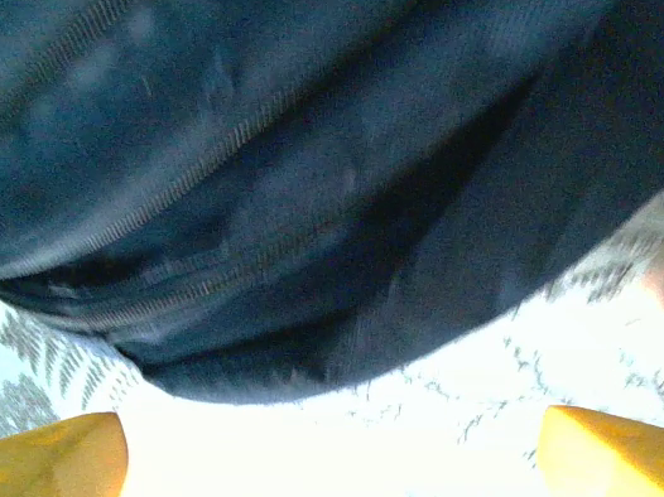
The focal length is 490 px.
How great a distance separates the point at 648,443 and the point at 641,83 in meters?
0.074

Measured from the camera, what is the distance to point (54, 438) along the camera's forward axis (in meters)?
0.079

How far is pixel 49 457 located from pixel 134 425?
0.603ft

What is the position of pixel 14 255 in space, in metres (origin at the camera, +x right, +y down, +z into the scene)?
(-0.091, 0.002, 0.139)

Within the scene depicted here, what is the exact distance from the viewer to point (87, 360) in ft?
0.829

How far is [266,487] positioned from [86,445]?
143 mm

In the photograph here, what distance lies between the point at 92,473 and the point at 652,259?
0.151 m

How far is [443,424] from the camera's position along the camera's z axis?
0.172 metres

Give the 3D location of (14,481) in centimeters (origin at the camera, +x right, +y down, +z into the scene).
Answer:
(-4.3, 3.2, 6.6)

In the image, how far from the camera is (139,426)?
237 millimetres

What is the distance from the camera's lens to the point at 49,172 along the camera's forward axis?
13.1 centimetres

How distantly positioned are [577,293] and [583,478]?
0.084 meters

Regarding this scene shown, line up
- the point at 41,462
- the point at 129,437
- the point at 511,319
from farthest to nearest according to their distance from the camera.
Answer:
the point at 129,437
the point at 511,319
the point at 41,462

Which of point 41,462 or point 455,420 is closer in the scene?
point 41,462

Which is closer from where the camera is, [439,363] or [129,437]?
[439,363]

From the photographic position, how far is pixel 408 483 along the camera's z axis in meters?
0.177

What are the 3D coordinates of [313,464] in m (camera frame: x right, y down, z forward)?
(-0.007, 0.086, 0.195)

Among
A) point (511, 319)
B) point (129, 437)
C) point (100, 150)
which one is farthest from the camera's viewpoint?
point (129, 437)

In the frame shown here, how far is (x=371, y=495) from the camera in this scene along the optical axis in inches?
7.24

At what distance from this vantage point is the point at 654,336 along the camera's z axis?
143mm

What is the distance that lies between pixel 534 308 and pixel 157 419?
176 mm

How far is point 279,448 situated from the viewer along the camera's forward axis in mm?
202

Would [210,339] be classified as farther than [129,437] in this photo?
No
